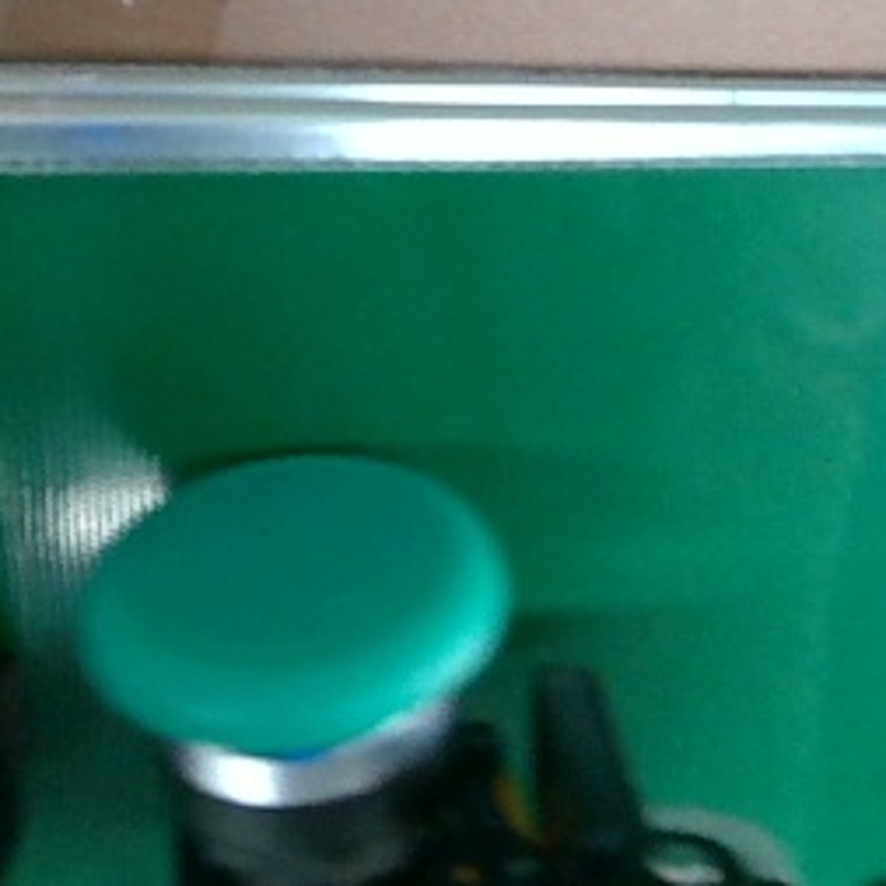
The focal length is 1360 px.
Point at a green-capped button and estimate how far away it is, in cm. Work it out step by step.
Location: (309, 597)
Edges: (85, 605), (506, 605)
Apparent size = 506 - 85 = 421 px
Actual size: about 4.2 cm
Distance from the camera = focal length * actual size / apparent size = 1360 * 4.2 / 421 = 13.6 cm
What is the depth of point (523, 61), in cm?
20.1
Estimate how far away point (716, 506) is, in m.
0.161
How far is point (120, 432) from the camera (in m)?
0.146
